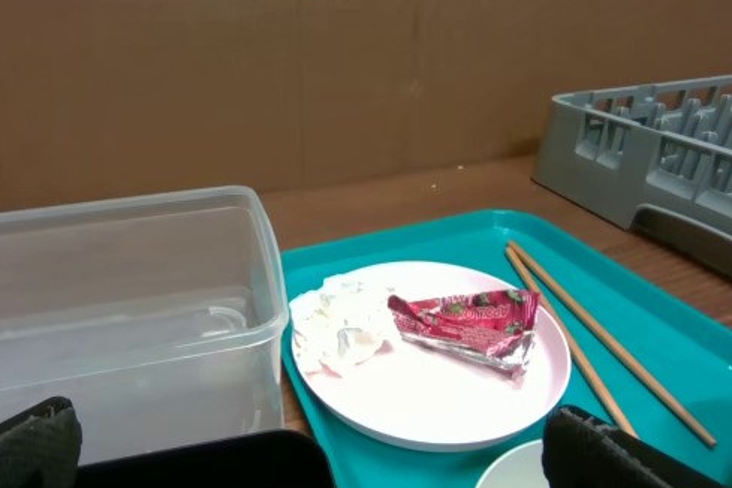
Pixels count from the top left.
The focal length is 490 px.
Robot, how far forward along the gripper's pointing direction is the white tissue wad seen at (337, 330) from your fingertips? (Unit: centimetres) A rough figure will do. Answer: 23 cm
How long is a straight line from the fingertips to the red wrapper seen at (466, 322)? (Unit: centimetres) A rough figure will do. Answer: 26 cm
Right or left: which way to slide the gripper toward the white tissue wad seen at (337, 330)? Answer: right
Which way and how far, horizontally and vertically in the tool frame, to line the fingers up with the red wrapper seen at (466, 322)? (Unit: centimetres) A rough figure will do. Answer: 10 cm to the right, 12 cm down
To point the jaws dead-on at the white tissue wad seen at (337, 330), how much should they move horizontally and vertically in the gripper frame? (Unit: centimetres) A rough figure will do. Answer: 2 cm to the right, 14 cm down
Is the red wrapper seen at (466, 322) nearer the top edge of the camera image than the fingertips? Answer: yes
